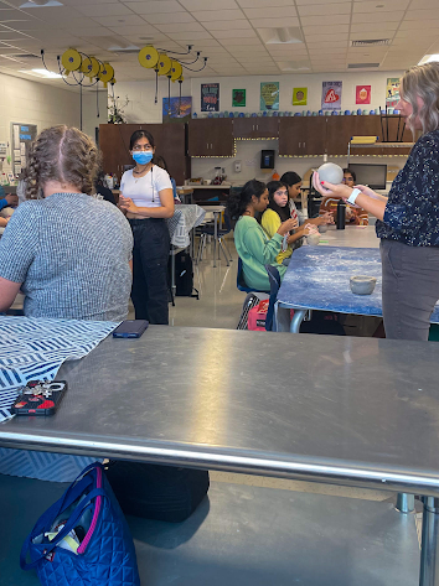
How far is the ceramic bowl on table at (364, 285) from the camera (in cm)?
231.4
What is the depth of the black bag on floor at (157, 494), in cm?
125.1
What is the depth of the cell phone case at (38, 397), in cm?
95.9
